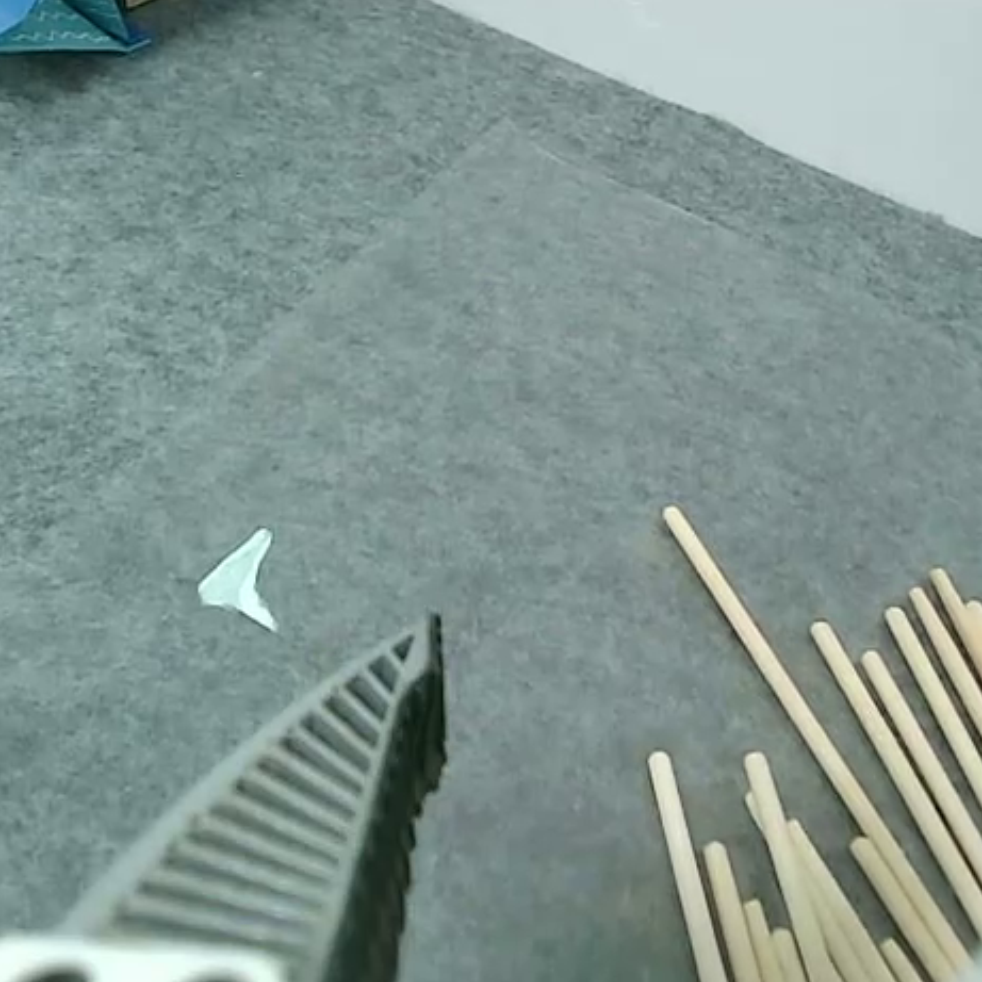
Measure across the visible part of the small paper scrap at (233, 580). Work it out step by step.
Real span ≈ 1.5 cm
Opposite edges: (198, 582), (258, 579)
Span in the image = √((258 - 198)² + (582 - 579)²) = 60 px
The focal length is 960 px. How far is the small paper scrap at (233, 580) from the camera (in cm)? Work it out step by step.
Distance from the camera = focal length × real span / span in the image = 960 × 1.5 / 60 = 24.0 cm
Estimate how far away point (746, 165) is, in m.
0.431
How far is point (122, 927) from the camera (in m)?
0.077
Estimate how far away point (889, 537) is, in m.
0.308
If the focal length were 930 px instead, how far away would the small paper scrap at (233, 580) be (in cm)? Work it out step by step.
Distance from the camera = focal length × real span / span in the image = 930 × 1.5 / 60 = 23.2 cm
